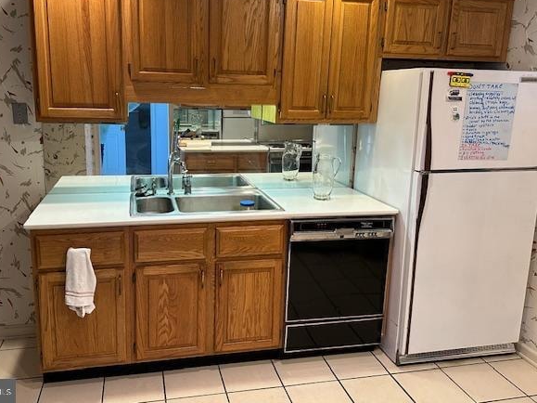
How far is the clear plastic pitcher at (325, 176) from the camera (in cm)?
297.3
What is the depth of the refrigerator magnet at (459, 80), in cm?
237.5
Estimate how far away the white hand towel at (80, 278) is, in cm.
223.0
